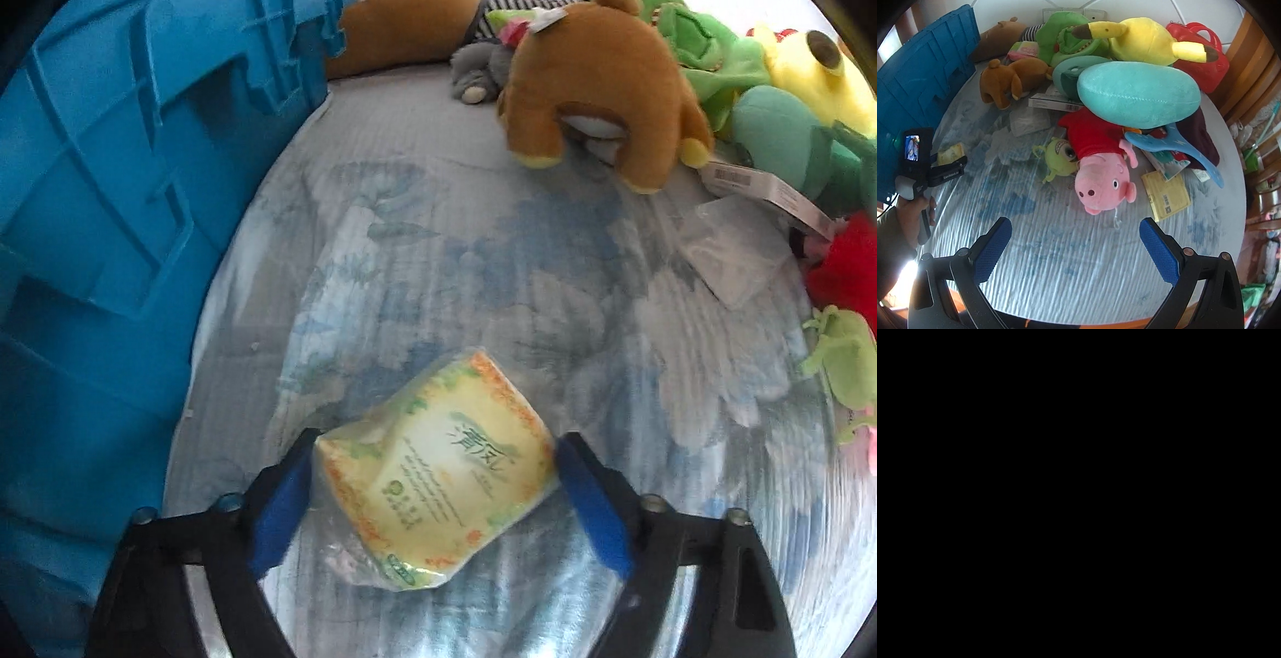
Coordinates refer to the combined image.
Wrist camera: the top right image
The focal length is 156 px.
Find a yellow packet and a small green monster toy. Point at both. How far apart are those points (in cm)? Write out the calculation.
Yellow packet: at (1167, 199), depth ≈ 28.2 cm
Small green monster toy: at (1059, 159), depth ≈ 25.7 cm
Difference in the image plane ≈ 23.3 cm
Depth difference = 28.2 − 25.7 = 2.5 cm
Distance = √(difference in the image plane² + depth difference²) = √(23.3² + 2.5²) = 23.4 cm
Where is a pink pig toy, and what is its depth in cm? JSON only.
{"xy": [1104, 187], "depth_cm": 20.1}
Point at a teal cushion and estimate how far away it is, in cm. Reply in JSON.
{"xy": [1137, 93], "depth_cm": 14.6}
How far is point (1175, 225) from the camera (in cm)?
26.9
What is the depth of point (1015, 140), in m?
0.321
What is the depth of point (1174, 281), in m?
0.054
